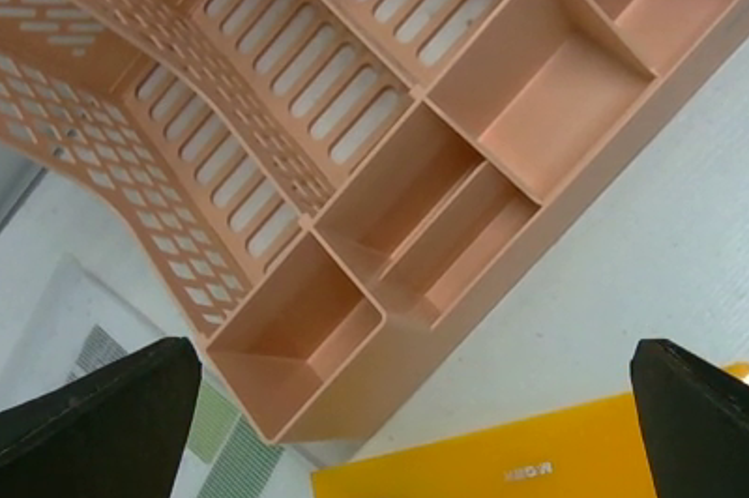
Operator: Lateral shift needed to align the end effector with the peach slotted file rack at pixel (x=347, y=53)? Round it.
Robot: left by 5 centimetres
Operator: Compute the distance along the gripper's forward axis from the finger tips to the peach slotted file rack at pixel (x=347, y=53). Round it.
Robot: 31 centimetres
